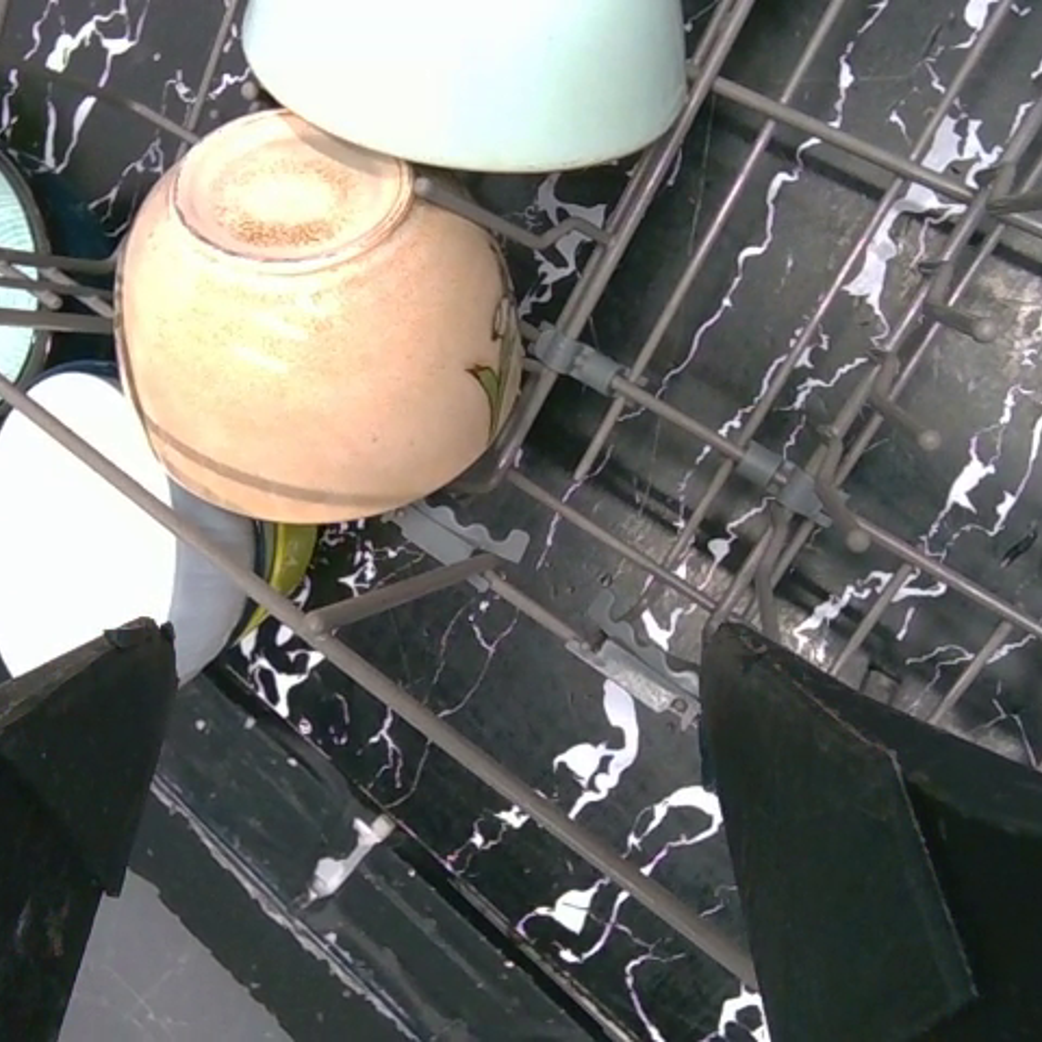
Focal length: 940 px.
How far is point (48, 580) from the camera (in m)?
0.33
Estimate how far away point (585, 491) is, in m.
0.34
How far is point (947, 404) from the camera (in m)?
0.29
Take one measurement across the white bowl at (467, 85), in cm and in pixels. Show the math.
Real size ≈ 10.4 cm
Edge pixels: (268, 86), (684, 86)
Apparent size = 684 - 268 = 416 px
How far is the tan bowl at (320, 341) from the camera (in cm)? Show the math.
Real size ≈ 10.6 cm
Edge pixels: (122, 253), (506, 416)
Apparent size = sqrt((506 - 122)^2 + (416 - 253)^2) = 417 px
Depth = focal length * real size / apparent size = 940 * 10.6 / 417 = 23.9 cm
